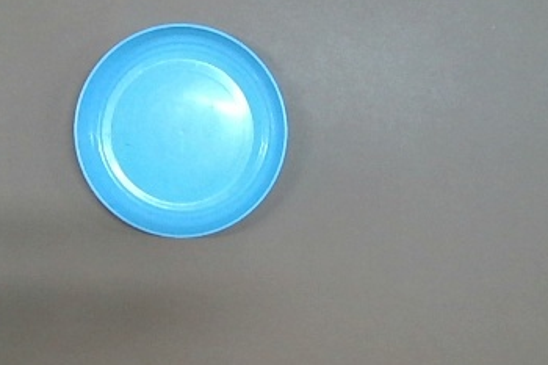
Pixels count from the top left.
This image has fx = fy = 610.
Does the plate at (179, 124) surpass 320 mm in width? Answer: No.
